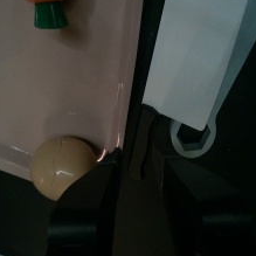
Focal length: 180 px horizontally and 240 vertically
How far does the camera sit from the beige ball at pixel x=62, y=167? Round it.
5 inches

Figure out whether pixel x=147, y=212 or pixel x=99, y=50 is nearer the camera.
pixel x=99, y=50

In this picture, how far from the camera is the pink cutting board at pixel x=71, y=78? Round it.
6 inches

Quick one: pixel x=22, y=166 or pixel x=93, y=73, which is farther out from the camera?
pixel x=22, y=166

